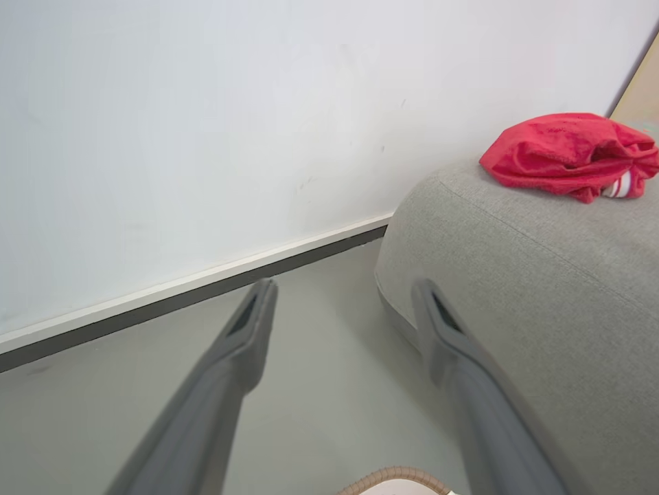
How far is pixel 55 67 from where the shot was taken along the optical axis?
0.369 metres

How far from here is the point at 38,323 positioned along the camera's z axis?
513mm

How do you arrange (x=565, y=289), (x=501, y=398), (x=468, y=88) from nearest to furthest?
(x=501, y=398), (x=565, y=289), (x=468, y=88)

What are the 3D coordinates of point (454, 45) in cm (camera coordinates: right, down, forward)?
(25.0, -40.3, 67.1)

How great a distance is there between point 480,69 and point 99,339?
3.098 ft

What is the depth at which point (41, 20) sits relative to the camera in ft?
1.118

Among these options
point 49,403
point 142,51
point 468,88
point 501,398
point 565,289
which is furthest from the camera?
point 468,88

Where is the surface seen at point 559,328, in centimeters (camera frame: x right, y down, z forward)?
(25.2, 8.9, 35.4)

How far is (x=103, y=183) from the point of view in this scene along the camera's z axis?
1.510 feet

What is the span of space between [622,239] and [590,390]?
17.1cm

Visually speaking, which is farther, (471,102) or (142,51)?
(471,102)

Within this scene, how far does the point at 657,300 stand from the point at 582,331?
0.074 m

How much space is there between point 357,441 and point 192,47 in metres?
0.593

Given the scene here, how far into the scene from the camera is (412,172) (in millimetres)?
827

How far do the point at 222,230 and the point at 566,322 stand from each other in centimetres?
53.3

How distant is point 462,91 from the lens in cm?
76.2

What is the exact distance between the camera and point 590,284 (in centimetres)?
34.2

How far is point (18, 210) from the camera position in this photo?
1.373 ft

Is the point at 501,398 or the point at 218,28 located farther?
the point at 218,28

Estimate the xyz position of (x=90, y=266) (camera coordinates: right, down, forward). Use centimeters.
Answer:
(-36.6, 2.9, 51.1)

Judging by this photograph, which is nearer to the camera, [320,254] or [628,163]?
[628,163]

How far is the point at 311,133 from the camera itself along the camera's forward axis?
604 millimetres

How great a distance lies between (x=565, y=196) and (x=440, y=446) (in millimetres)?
402
